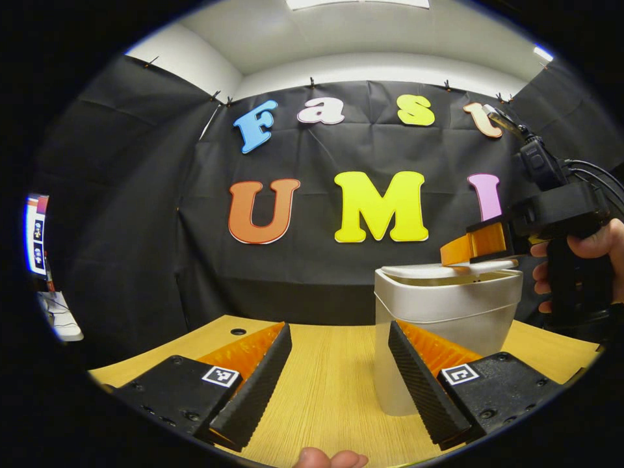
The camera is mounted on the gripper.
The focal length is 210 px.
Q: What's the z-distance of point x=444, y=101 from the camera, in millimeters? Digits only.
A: 690
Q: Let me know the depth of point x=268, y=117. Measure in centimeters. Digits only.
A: 82.3
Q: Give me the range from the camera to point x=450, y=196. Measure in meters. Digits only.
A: 0.647
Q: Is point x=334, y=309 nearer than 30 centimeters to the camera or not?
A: No.
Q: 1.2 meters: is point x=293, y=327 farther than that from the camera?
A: No.
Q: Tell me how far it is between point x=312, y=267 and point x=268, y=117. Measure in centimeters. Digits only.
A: 78.9
